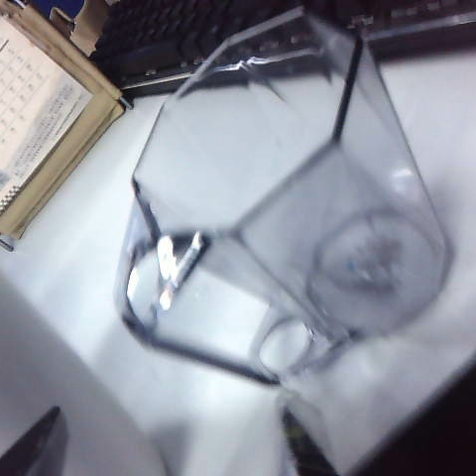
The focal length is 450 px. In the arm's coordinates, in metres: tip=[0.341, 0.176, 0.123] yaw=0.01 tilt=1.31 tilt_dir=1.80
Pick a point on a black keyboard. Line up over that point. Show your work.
Black keyboard: pixel (155, 42)
Spot straight below the gripper: below the picture
Offset right in the picture ≈ -0.094 m
Offset up in the picture ≈ 0.330 m
Picture right, in the arm's axes = (cos(yaw), sin(yaw)) = (cos(0.01), sin(0.01)) = (1.000, 0.010)
Picture up, in the arm's axes = (-sin(yaw), cos(yaw)) = (-0.010, 1.000)
Move = offset right × picture right + offset up × picture up = -0.094 × (1.000, 0.010) + 0.330 × (-0.010, 1.000) = (-0.097, 0.329) m
Target = tip + move = (0.341, 0.176) + (-0.097, 0.329) = (0.244, 0.505) m
Length of the move = √((-0.097)² + 0.329²) = 0.343 m
Lined up before moving (within 0.02 m)? 0.343 ≥ 0.02, so no
